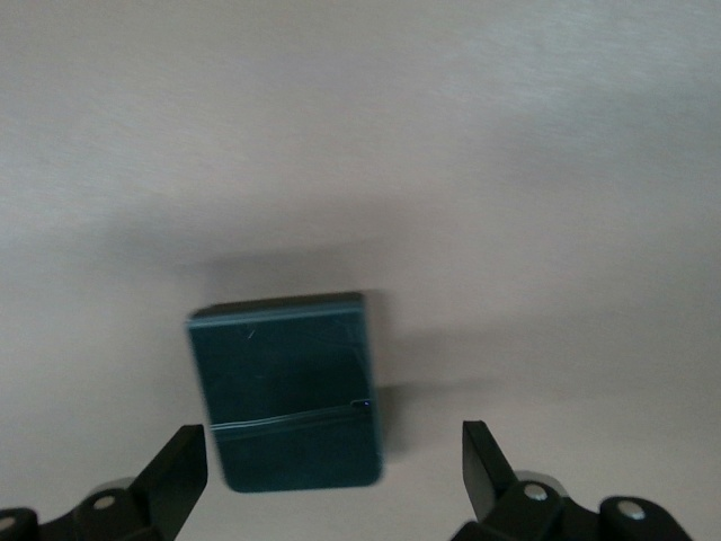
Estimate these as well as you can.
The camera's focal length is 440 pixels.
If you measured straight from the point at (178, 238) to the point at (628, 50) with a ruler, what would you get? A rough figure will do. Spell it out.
Seven inches
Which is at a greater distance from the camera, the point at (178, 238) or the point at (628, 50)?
The point at (178, 238)
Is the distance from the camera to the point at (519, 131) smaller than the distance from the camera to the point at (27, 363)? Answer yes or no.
Yes
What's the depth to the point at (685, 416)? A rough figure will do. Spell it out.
Seven inches
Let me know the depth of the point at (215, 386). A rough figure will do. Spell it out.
Seven inches
